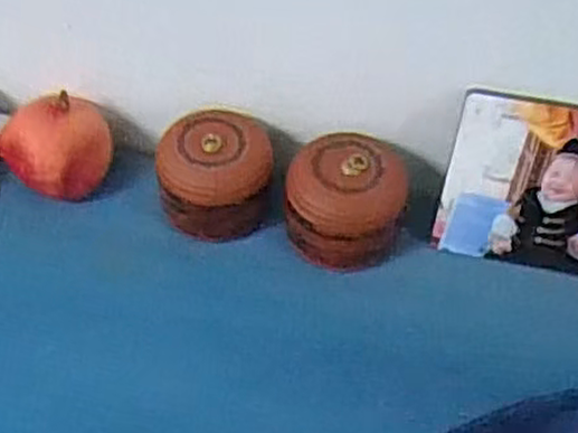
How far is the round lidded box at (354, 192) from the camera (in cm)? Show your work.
Edges: (346, 131), (346, 270)
True span: about 11.9 cm
Apparent span = 270 - 131 = 139 px
Focal length: about 810 px
Distance = focal length * true span / apparent span = 810 * 11.9 / 139 = 69.3 cm
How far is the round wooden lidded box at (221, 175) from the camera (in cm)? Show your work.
Edges: (214, 108), (214, 242)
True span: about 12.0 cm
Apparent span = 242 - 108 = 134 px
Distance = focal length * true span / apparent span = 810 * 12.0 / 134 = 72.5 cm
